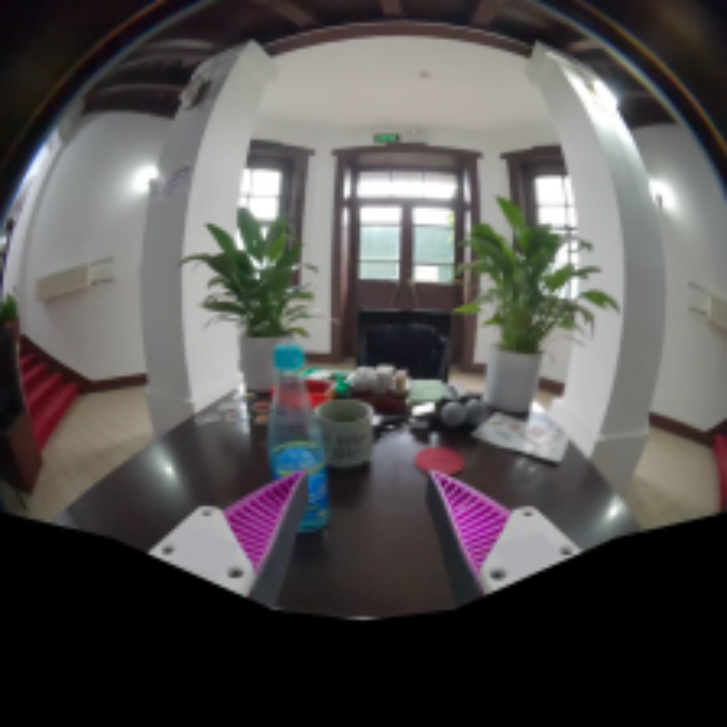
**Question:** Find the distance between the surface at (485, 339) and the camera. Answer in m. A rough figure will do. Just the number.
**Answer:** 3.5

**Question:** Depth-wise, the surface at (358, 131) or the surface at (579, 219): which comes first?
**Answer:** surface at (579, 219)

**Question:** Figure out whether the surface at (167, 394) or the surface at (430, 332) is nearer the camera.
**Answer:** surface at (430, 332)

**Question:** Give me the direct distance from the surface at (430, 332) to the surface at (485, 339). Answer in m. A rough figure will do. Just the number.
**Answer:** 2.7

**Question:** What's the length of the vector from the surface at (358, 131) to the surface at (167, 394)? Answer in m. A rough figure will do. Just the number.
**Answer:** 3.9

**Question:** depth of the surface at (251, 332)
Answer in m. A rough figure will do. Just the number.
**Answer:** 0.8

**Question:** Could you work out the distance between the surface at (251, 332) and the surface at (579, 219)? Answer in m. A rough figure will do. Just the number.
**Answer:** 1.7

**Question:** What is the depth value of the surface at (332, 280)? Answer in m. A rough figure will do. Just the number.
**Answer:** 3.6

